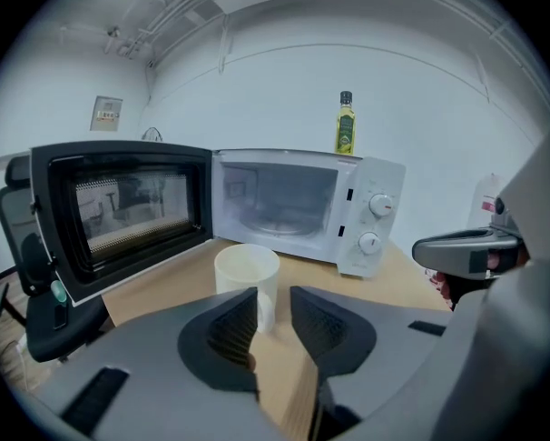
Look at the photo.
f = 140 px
The estimated depth of the surface at (367, 141) from the camera is 715 mm.
Along the camera's viewing axis, the surface at (296, 270) is 289 mm out.
By my estimate, the surface at (237, 139) is 1015 mm from the camera.
The surface at (389, 217) and the surface at (237, 139) sit about 1166 mm from each other.
Of the surface at (168, 265) and the surface at (382, 147), the one sitting further away is the surface at (382, 147).
The depth of the surface at (389, 217) is 211 mm.
